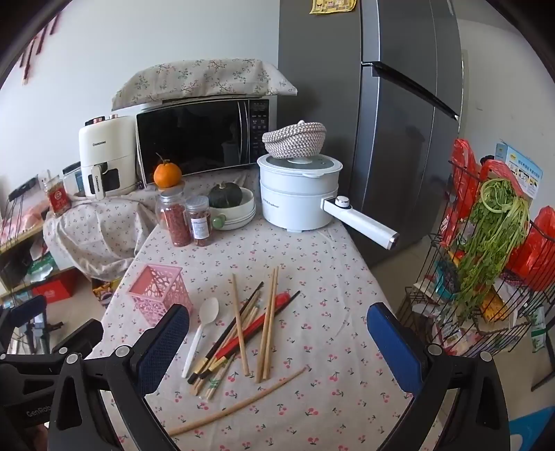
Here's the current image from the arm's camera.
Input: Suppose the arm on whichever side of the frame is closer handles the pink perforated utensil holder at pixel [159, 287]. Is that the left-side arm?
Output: yes
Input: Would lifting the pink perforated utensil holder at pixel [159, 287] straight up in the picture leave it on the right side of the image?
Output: no
